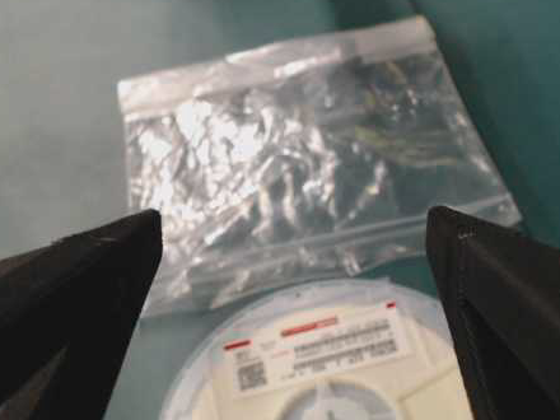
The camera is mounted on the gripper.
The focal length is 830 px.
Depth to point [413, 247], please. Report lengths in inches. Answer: 18.3in from the camera.
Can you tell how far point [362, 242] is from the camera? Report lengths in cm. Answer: Point [362, 242] sits about 47.2cm away.
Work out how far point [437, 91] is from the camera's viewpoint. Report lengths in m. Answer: Somewhere near 0.543m.
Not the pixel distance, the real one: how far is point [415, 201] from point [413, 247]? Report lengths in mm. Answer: That's roughly 33mm.
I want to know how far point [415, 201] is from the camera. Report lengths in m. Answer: 0.485m, roughly.
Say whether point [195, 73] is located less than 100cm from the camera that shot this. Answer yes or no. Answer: yes
